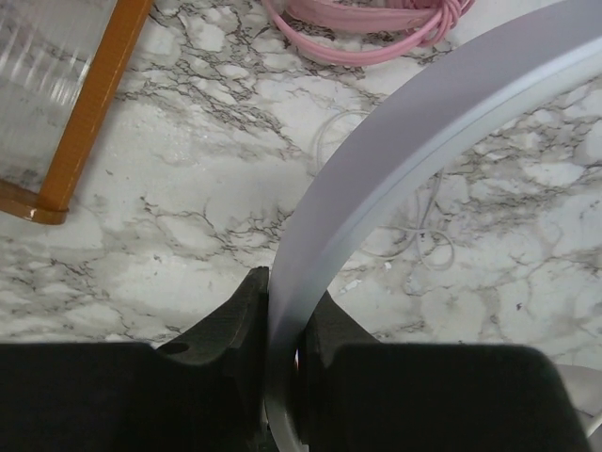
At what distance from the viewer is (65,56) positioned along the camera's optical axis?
0.933 ft

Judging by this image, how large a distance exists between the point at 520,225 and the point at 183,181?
34.9 centimetres

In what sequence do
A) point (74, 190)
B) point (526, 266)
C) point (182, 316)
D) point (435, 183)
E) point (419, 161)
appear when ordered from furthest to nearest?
point (526, 266)
point (435, 183)
point (182, 316)
point (74, 190)
point (419, 161)

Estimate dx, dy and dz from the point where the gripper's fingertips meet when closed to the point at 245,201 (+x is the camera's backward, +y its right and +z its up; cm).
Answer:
(-18.5, -4.6, 4.5)

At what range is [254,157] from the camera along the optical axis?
0.328 m

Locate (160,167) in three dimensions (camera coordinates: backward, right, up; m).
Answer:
(-0.315, -0.123, 0.054)

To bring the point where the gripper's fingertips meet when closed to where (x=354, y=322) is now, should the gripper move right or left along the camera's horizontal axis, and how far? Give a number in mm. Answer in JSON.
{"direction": "right", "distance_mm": 19}

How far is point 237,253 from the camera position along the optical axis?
1.120ft

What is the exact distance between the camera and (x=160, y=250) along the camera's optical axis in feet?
1.073

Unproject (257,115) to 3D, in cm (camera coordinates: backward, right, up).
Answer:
(-32.2, -4.1, 10.1)

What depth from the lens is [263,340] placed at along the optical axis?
103 millimetres

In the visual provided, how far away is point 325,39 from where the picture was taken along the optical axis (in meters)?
0.321

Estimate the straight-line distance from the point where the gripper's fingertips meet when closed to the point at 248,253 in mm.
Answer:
199

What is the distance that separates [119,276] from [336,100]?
0.249m

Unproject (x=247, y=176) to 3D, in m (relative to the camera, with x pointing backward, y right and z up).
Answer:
(-0.330, -0.050, 0.048)

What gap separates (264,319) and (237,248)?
0.789ft

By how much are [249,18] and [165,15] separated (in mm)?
68

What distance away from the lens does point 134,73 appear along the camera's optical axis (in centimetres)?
29.8

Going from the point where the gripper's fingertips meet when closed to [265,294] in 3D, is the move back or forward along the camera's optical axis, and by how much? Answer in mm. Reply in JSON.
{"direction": "back", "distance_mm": 37}

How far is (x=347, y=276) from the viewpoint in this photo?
36.7 cm

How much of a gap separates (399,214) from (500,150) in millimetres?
126

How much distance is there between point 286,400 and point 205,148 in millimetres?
257

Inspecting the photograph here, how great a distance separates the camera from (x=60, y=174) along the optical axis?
0.279 m

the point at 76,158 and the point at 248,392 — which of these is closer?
the point at 248,392

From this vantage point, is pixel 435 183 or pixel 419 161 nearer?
pixel 419 161

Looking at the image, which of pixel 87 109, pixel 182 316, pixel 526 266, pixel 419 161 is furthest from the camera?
pixel 526 266

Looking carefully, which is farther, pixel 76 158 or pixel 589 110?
pixel 589 110
